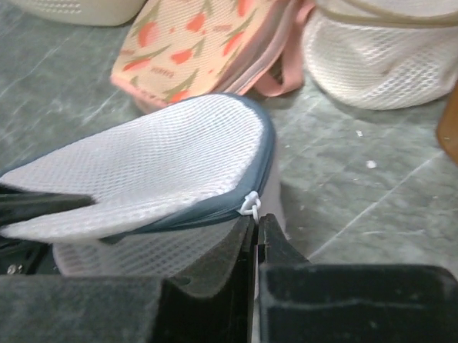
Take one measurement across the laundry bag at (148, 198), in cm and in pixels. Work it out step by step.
Actual size ≈ 10.9 cm
Endpoints: (37, 241), (275, 150)
Size in the image = sqrt((275 - 37)^2 + (241 - 150)^2) = 255 px
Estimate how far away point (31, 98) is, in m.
0.429
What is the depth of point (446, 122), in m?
0.228
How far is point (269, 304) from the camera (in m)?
0.032
